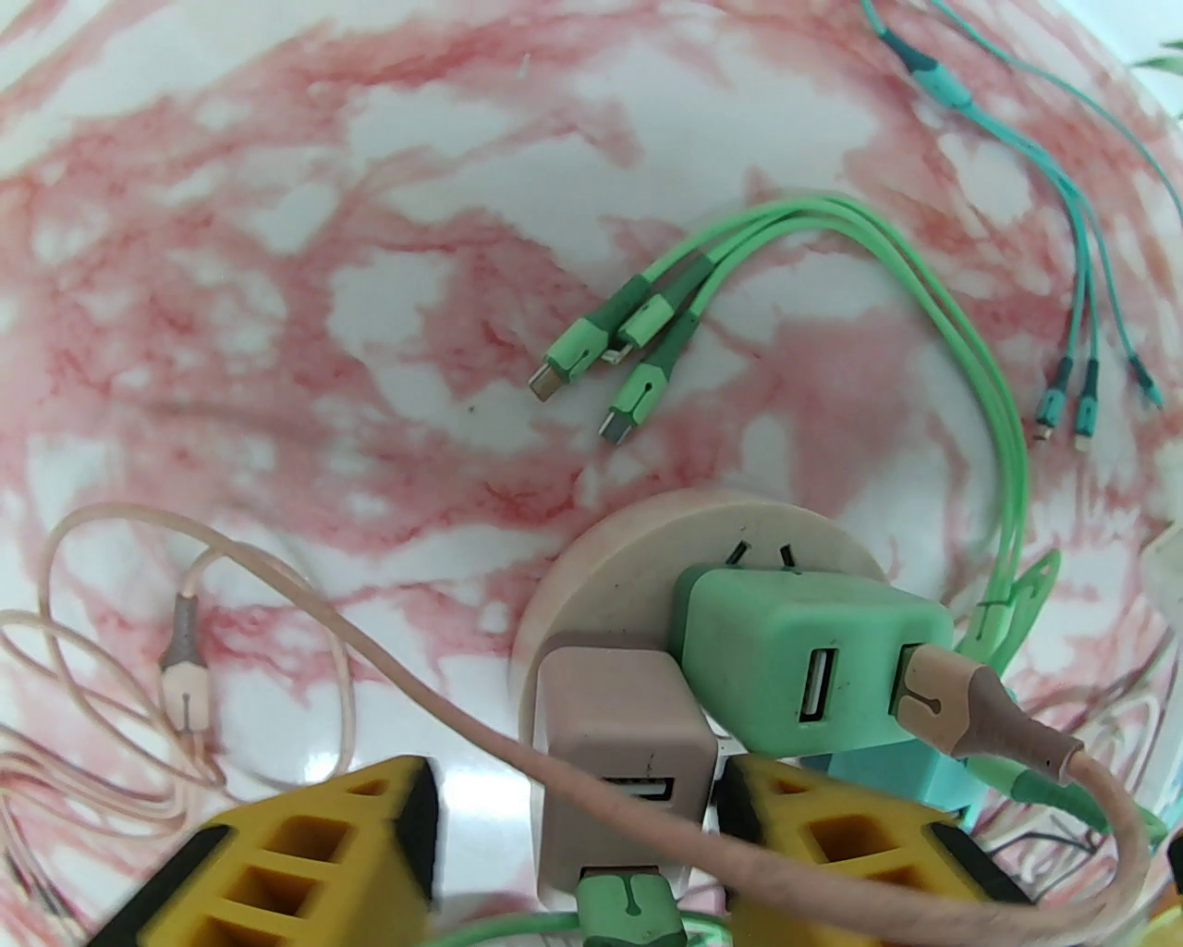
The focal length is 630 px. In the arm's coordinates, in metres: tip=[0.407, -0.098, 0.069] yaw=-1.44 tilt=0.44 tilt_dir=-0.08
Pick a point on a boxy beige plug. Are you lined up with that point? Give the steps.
Boxy beige plug: pixel (620, 712)
Where the gripper would land: (542, 764)
Offset right in the picture ≈ 0.012 m
Offset up in the picture ≈ 0.008 m
Picture right, in the arm's axes = (cos(yaw), sin(yaw)) = (cos(-1.44), sin(-1.44)) = (0.130, -0.991)
Picture up, in the arm's axes = (-sin(yaw), cos(yaw)) = (0.991, 0.130)
Move = offset right × picture right + offset up × picture up = 0.012 × (0.130, -0.991) + 0.008 × (0.991, 0.130) = (0.009, -0.011) m
Target = tip + move = (0.407, -0.098) + (0.009, -0.011) = (0.416, -0.109) m
Distance to move = √(0.009² + (-0.011)²) = 0.014 m
Lined up (within 0.02 m)? 0.014 < 0.02, so yes
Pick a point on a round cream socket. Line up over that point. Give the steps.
Round cream socket: pixel (609, 566)
Where the gripper would land: (542, 764)
Offset right in the picture ≈ 0.017 m
Offset up in the picture ≈ 0.026 m
Picture right, in the arm's axes = (cos(yaw), sin(yaw)) = (cos(-1.44), sin(-1.44)) = (0.130, -0.991)
Picture up, in the arm's axes = (-sin(yaw), cos(yaw)) = (0.991, 0.130)
Move = offset right × picture right + offset up × picture up = 0.017 × (0.130, -0.991) + 0.026 × (0.991, 0.130) = (0.028, -0.013) m
Target = tip + move = (0.407, -0.098) + (0.028, -0.013) = (0.435, -0.111) m
Distance to move = √(0.028² + (-0.013)²) = 0.031 m
Already lined up (within 0.02 m)? 0.031 ≥ 0.02, so no
